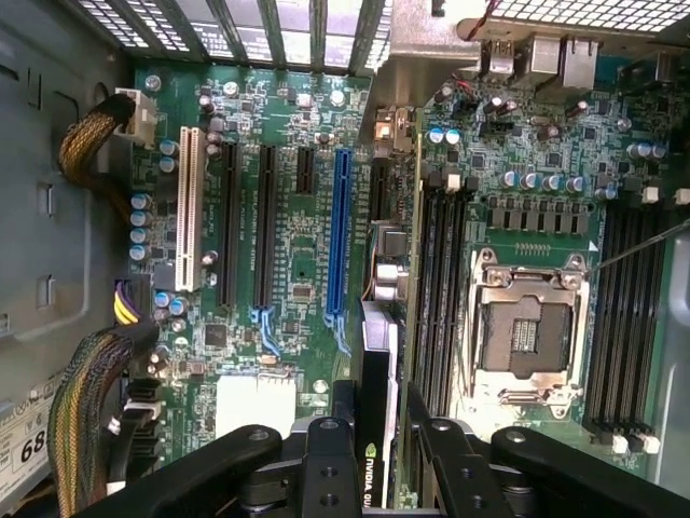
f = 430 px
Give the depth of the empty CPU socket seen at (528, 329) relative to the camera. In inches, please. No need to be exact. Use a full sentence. From where the picture was taken, the empty CPU socket seen at (528, 329) is about 10 inches away.
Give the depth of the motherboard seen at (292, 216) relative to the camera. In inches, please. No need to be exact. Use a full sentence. From where the picture was taken, the motherboard seen at (292, 216) is about 9 inches away.
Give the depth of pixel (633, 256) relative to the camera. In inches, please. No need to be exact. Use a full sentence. From where the picture was taken, pixel (633, 256) is about 10 inches away.
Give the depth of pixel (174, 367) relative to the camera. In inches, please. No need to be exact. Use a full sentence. From where the picture was taken, pixel (174, 367) is about 9 inches away.
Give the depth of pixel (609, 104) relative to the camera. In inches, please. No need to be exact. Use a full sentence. From where the picture was taken, pixel (609, 104) is about 10 inches away.
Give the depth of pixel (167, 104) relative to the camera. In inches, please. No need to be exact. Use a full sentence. From where the picture was taken, pixel (167, 104) is about 9 inches away.
